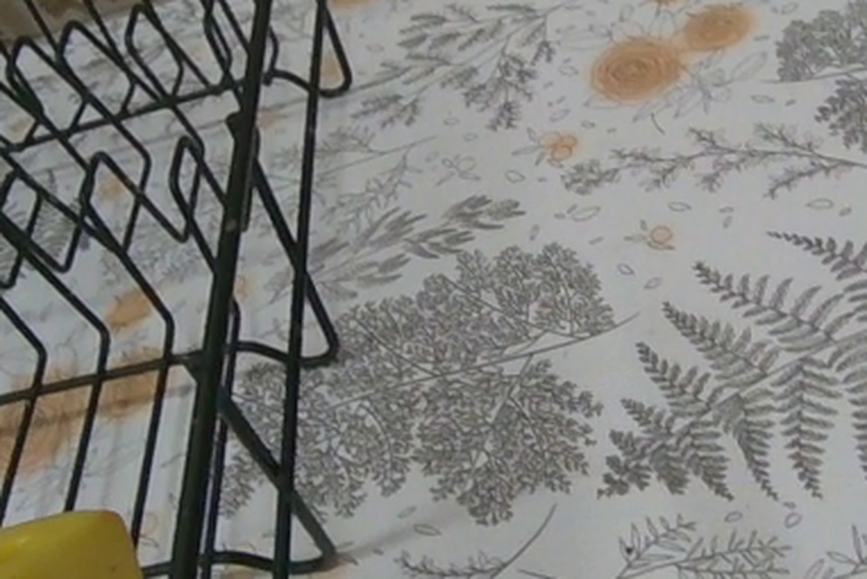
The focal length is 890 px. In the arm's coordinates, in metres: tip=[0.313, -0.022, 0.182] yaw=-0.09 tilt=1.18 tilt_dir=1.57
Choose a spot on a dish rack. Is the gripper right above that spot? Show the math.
Dish rack: pixel (39, 357)
Going straight down, the gripper lands: below the picture
Offset right in the picture ≈ -0.257 m
Offset up in the picture ≈ 0.162 m
Picture right, in the arm's axes = (cos(yaw), sin(yaw)) = (cos(-0.09), sin(-0.09)) = (0.996, -0.090)
Picture up, in the arm's axes = (-sin(yaw), cos(yaw)) = (0.090, 0.996)
Move = offset right × picture right + offset up × picture up = -0.257 × (0.996, -0.090) + 0.162 × (0.090, 0.996) = (-0.241, 0.184) m
Target = tip + move = (0.313, -0.022) + (-0.241, 0.184) = (0.072, 0.162) m
Length of the move = √((-0.241)² + 0.184²) = 0.303 m
Lined up (within 0.02 m)? 0.303 ≥ 0.02, so no
